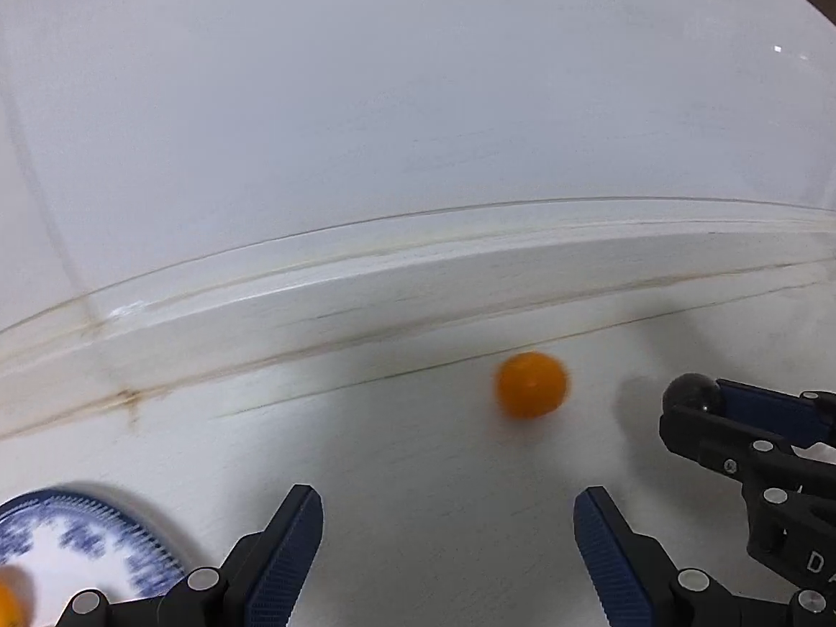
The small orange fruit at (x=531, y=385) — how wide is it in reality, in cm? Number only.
3.3
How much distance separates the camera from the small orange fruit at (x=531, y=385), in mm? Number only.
188
